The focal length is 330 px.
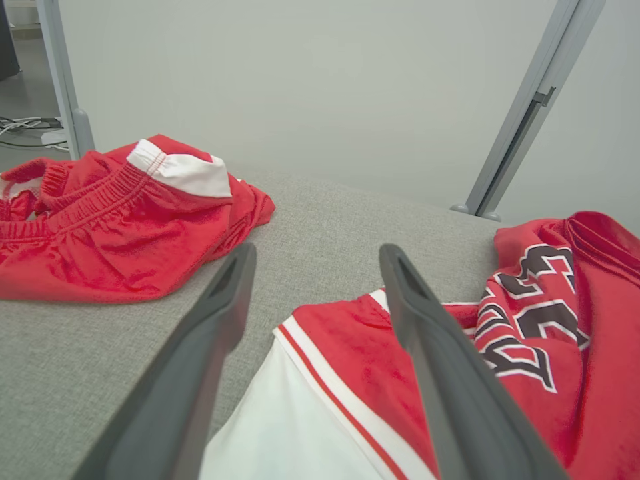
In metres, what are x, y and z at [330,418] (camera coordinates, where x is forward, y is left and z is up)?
(0.179, -0.006, -0.097)

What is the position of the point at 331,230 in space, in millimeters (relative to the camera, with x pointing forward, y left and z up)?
(329, -11, 9)

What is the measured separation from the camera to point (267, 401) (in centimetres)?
18.2

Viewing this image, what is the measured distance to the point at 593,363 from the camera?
18.5cm

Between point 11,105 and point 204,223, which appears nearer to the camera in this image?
point 204,223

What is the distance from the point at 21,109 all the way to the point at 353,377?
1941 millimetres

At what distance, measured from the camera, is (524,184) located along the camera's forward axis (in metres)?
0.66

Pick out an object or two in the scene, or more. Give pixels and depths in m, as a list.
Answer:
- jersey [569,346]: 0.190 m

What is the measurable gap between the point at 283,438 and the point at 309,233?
0.18 m

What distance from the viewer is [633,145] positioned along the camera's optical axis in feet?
1.87

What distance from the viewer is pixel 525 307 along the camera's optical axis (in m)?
0.22

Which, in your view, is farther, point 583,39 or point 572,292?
point 583,39

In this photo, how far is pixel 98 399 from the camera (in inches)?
6.87

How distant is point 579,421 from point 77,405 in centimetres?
26.5

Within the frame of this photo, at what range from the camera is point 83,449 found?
0.512 ft

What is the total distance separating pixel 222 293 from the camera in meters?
0.08

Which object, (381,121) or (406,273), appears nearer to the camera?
(406,273)

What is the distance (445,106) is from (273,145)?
0.38 meters
